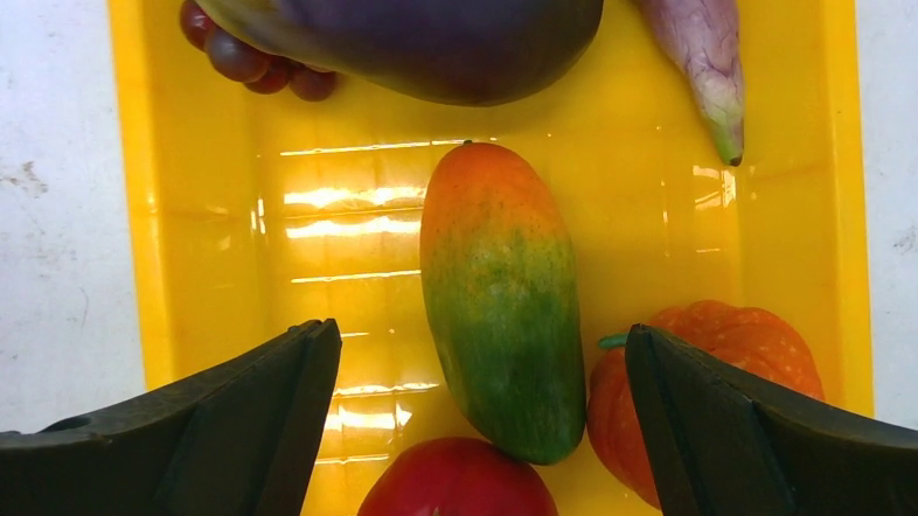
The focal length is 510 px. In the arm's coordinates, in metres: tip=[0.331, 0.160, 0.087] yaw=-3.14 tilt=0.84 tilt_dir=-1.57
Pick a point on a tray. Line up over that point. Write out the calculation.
Tray: at (277, 182)
Going straight down, the gripper lands at: (481, 322)
Offset right in the picture ≈ -0.091 m
Offset up in the picture ≈ 0.054 m
Picture right, in the arm's axes = (cos(yaw), sin(yaw)) = (cos(-3.14), sin(-3.14)) = (-1.000, -0.002)
Picture up, in the arm's axes = (-sin(yaw), cos(yaw)) = (0.002, -1.000)
Move = offset right × picture right + offset up × picture up = -0.091 × (-1.000, -0.002) + 0.054 × (0.002, -1.000) = (0.091, -0.054) m
Target = tip + move = (0.331, 0.160) + (0.091, -0.054) = (0.422, 0.106) m
Distance to move = √(0.091² + (-0.054)²) = 0.106 m
Lined up to begin with (within 0.02 m)? 0.106 ≥ 0.02, so no
